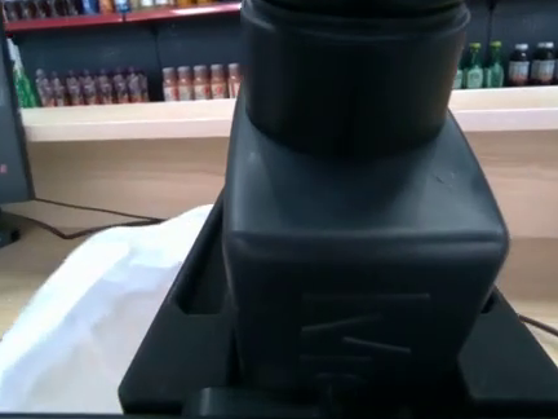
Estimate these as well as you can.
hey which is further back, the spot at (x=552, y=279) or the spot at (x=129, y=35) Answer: The spot at (x=129, y=35)
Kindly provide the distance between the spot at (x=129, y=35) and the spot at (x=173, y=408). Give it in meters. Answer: 2.265 meters
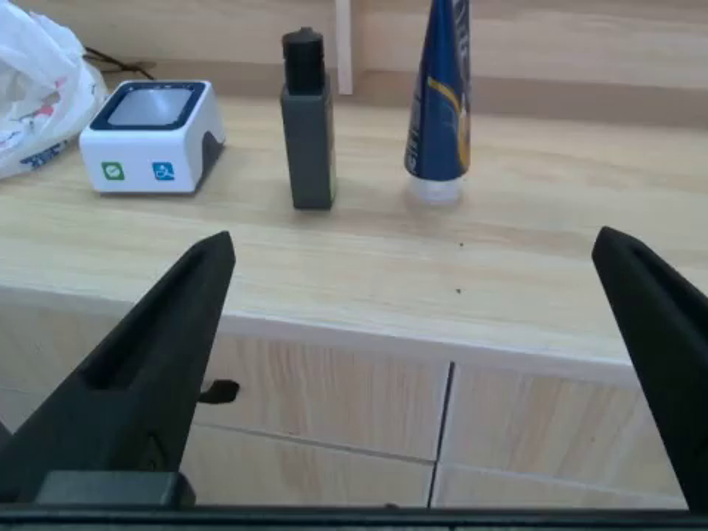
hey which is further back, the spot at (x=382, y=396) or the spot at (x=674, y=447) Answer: The spot at (x=382, y=396)
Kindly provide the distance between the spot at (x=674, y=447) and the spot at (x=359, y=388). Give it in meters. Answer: 0.288 meters
